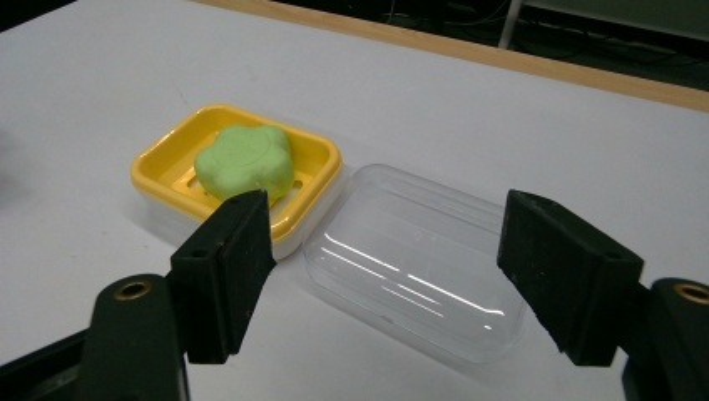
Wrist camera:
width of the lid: 135 mm
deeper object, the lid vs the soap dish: The soap dish
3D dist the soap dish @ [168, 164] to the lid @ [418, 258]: 192 mm
